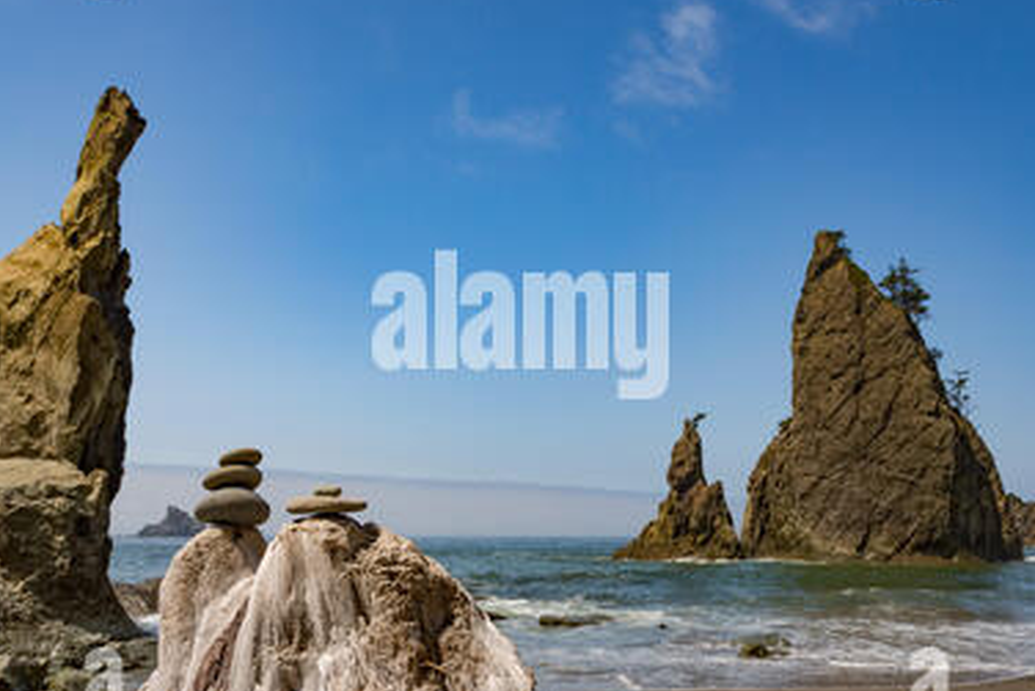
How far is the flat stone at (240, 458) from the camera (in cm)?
712.1
